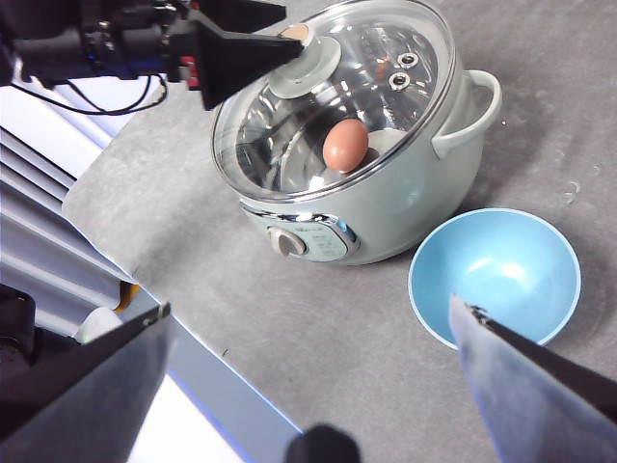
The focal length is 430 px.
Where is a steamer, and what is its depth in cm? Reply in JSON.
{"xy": [386, 192], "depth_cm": 33.8}
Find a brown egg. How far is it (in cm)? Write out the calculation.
Position in the image: (346, 145)
Endpoints: (336, 172), (357, 118)
Size in pixels = √((357 - 336)² + (172 - 118)²) = 58 px
Physical size ≈ 5.9 cm
Depth = focal length · physical size / size in pixels = 430 · 5.9 / 58 = 43.7 cm
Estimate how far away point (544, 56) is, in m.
0.473
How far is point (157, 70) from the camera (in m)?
0.324
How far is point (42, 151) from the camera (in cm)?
142.1
